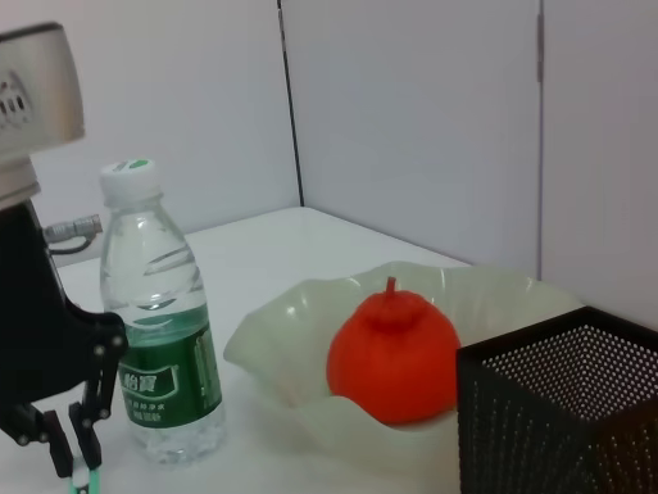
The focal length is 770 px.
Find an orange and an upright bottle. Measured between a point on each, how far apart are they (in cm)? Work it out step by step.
Orange: pixel (395, 350), depth ≈ 46.0 cm
Upright bottle: pixel (158, 334), depth ≈ 43.4 cm
Difference across the image ≈ 13.8 cm
Depth difference = 46.0 - 43.4 = 2.6 cm
Total distance = √(difference across the image² + depth difference²) = √(13.8² + 2.6²) = 14.0 cm
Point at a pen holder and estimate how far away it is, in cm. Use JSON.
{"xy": [556, 475], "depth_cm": 27.9}
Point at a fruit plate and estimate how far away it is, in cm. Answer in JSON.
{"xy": [272, 336], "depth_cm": 52.3}
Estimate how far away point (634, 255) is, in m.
0.540
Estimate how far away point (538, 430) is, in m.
0.281
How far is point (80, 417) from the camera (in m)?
0.412
